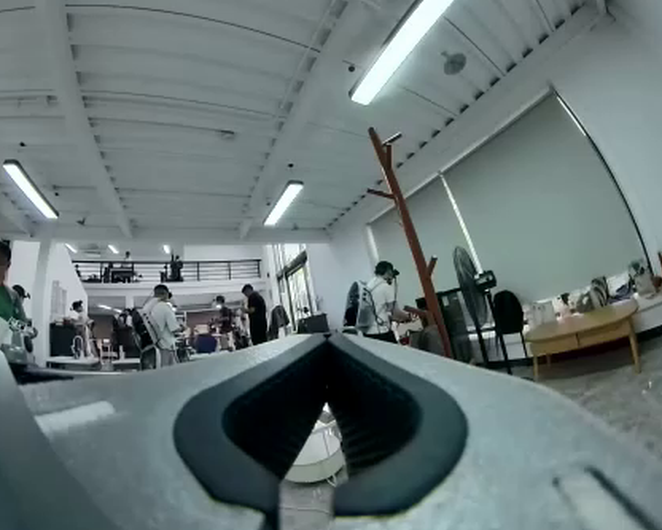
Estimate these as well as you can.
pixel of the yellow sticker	Not visible.
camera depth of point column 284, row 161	2.46 metres.
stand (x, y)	column 411, row 237
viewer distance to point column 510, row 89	1.76 metres.
